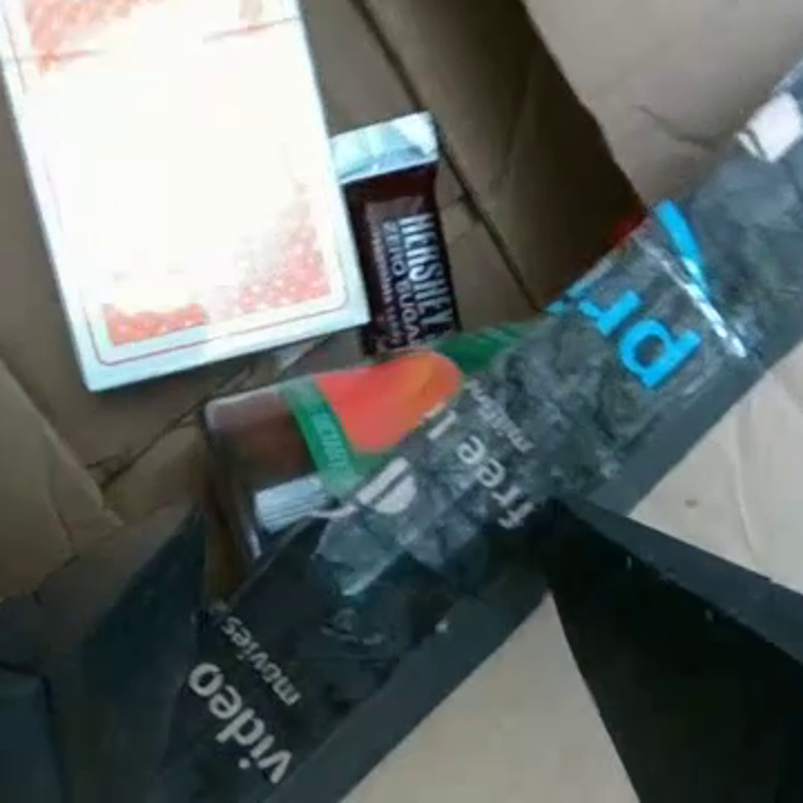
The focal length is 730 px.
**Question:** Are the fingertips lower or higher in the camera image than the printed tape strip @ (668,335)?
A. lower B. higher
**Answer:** A

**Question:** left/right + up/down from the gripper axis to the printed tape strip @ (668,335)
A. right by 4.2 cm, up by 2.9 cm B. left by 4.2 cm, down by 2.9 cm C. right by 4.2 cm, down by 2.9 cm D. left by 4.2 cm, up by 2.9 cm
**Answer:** A

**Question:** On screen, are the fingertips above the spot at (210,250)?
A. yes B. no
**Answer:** B

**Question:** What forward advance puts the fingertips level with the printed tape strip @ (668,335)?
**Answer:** 0.8 cm.

